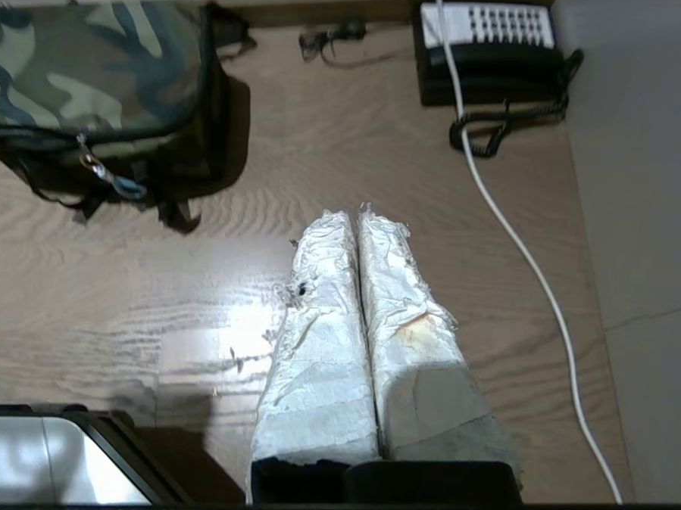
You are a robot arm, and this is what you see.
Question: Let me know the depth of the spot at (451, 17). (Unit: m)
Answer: 0.752

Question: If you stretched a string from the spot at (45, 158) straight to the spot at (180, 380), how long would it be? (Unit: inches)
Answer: 13.2

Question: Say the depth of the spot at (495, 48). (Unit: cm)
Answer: 71.6

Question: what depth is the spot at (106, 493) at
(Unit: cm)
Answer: 37.9

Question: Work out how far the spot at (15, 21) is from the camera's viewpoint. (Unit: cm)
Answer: 59.7

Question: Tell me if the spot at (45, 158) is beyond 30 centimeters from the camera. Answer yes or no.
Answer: yes

